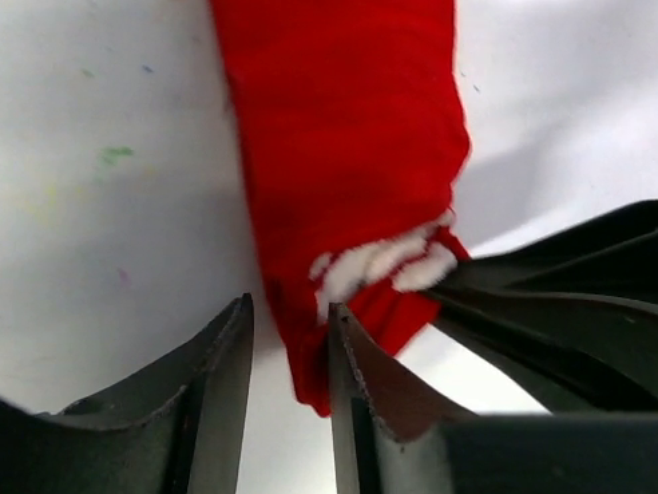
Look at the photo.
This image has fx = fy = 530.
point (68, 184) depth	11.3 cm
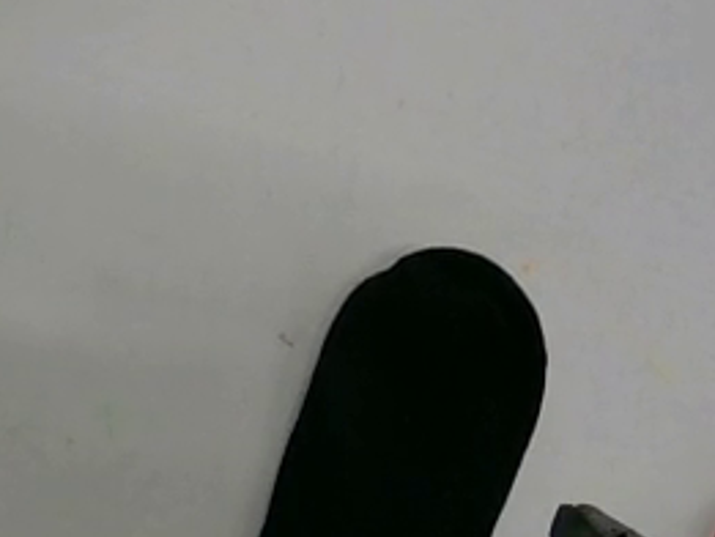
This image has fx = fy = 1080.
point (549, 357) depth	39.3 cm
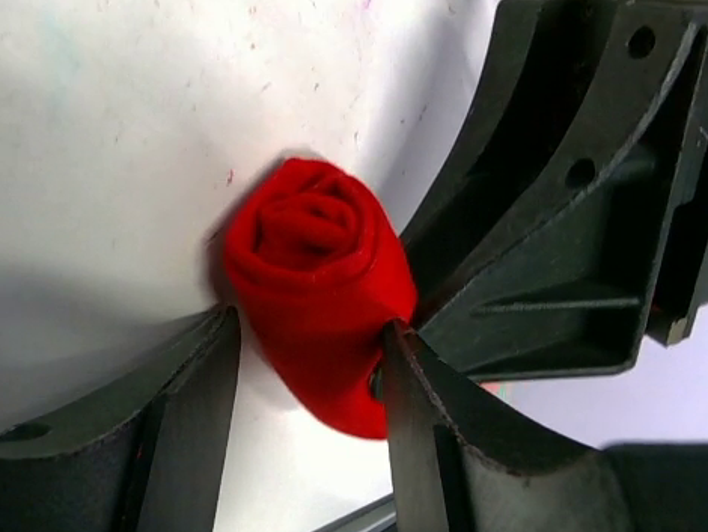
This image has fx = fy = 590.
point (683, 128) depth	14.4 cm
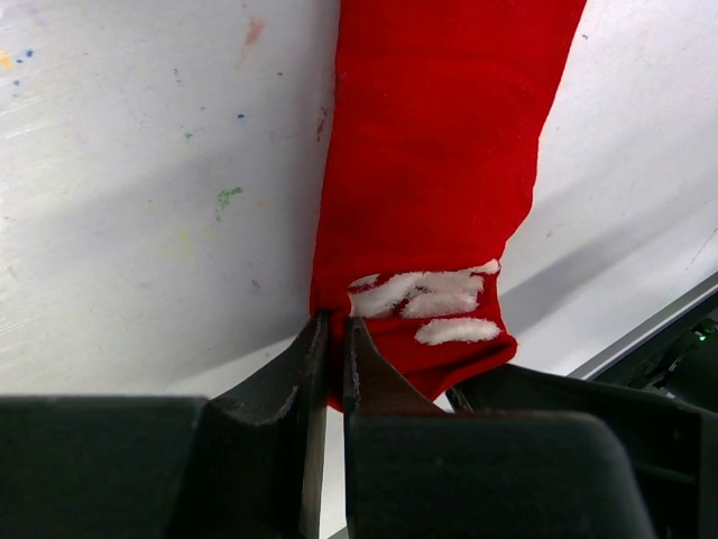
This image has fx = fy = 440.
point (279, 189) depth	12.0 cm
